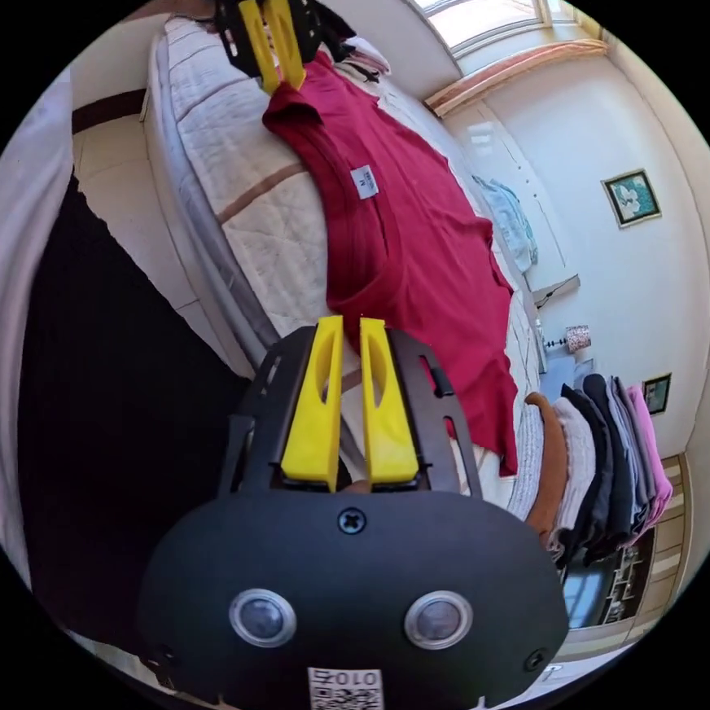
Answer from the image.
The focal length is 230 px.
[request] How far is point x=292, y=186 from me, looking through this camera?
(a) 176 millimetres (b) 249 millimetres
[reply] (a)
[request] Identify whichever of point x=497, y=462 and point x=396, y=239 lies farther from the camera.
(a) point x=497, y=462 (b) point x=396, y=239
[reply] (a)
[request] From where the camera stands, is point x=199, y=233 or point x=554, y=281 closer?
(a) point x=554, y=281 (b) point x=199, y=233
[reply] (b)
